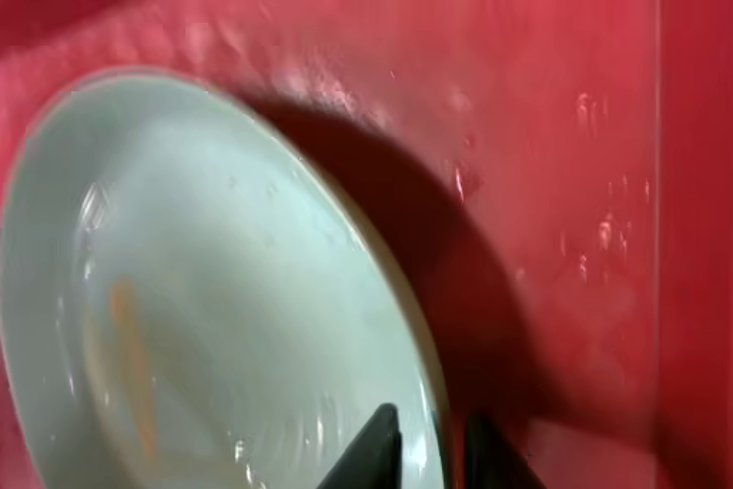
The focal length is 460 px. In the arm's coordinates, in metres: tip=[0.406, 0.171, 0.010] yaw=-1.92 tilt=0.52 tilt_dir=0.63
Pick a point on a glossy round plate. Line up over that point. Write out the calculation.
Glossy round plate: at (216, 335)
Going straight down, the gripper lands at: (451, 403)
Error right in the image ≈ -0.078 m
Error up in the image ≈ 0.004 m
Image right, in the arm's axes = (cos(yaw), sin(yaw)) = (cos(-1.92), sin(-1.92)) = (-0.342, -0.940)
Image up, in the arm's axes = (-sin(yaw), cos(yaw)) = (0.940, -0.342)
Move = error right × image right + error up × image up = -0.078 × (-0.342, -0.940) + 0.004 × (0.940, -0.342) = (0.030, 0.072) m
Goal = tip + move = (0.406, 0.171) + (0.030, 0.072) = (0.436, 0.243) m
Distance to move = √(0.030² + 0.072²) = 0.078 m
Lined up to begin with (within 0.02 m)? 0.078 ≥ 0.02, so no
